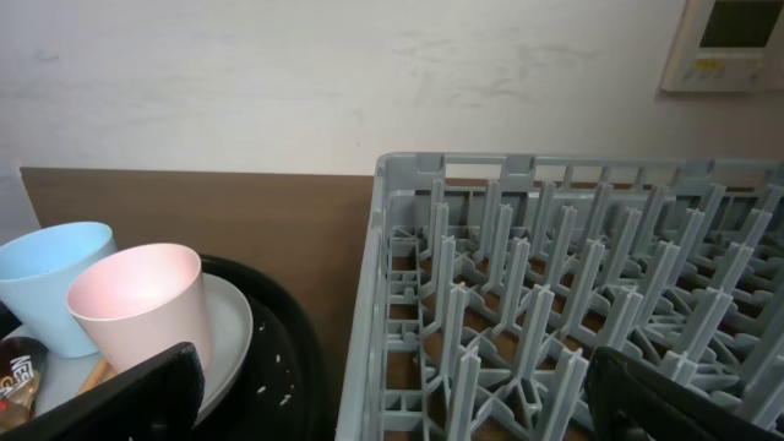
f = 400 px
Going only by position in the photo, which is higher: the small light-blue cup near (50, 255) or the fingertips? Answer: In the photo, the small light-blue cup near (50, 255) appears higher than the fingertips.
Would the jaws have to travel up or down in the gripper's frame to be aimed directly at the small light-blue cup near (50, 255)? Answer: Move down.
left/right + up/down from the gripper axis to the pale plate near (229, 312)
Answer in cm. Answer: You'd move 13.7 cm left and 14.2 cm down.
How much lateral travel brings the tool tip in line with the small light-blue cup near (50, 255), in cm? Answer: About 26.3 cm left.
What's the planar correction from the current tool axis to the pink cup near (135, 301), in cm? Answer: The gripper should go 18.2 cm left and 10.0 cm down.
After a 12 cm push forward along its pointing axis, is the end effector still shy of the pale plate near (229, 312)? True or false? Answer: true
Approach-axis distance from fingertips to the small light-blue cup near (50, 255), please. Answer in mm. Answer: About 192 mm, forward only.
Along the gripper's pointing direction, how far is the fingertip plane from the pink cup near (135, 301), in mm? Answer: The pink cup near (135, 301): 159 mm.
